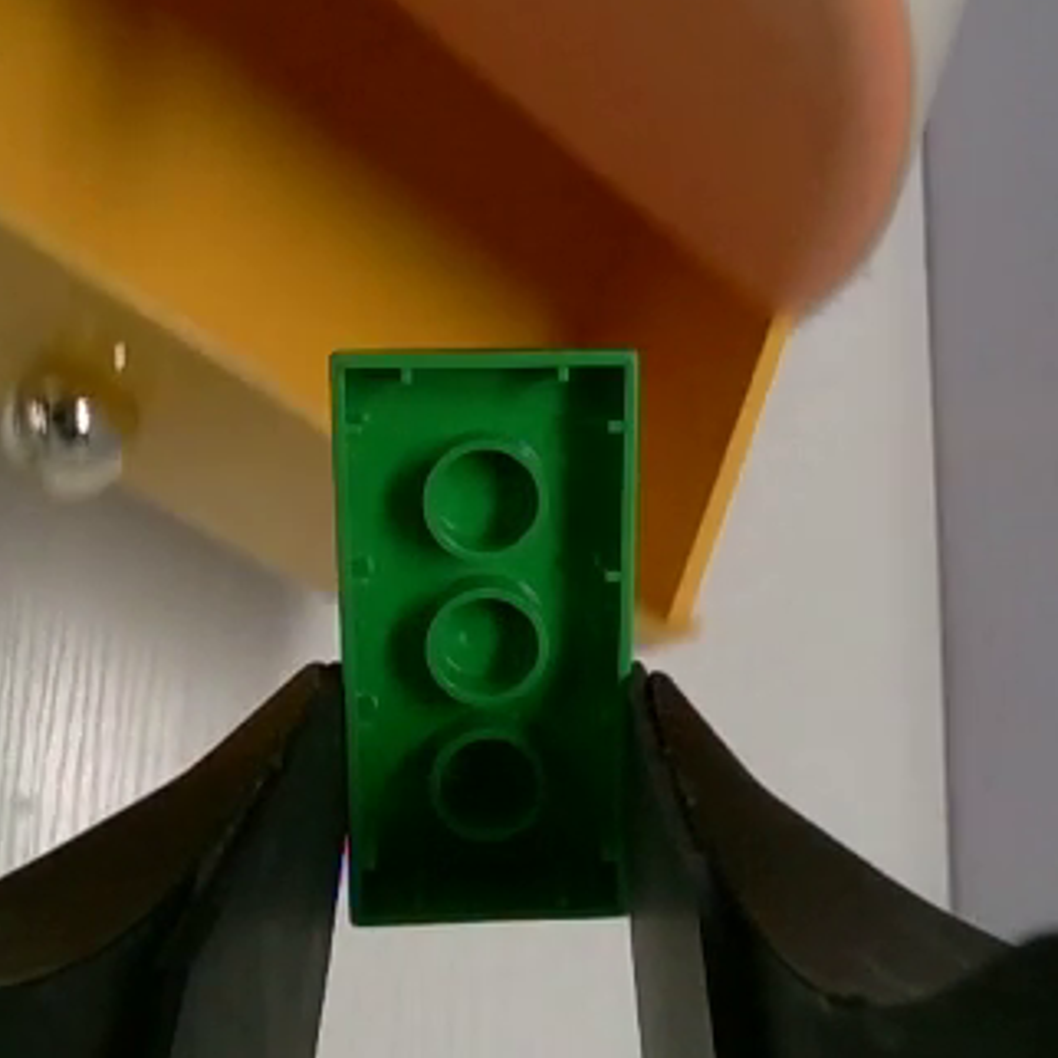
**Question:** How long is it, the dark green lego? A rough figure will do. Reply in plain English.
**Answer:** Roughly 0.06 m at its longest.

**Question:** the dark green lego how wide
A rough figure will do. Reply in plain English.
**Answer:** Roughly 0.03 m.

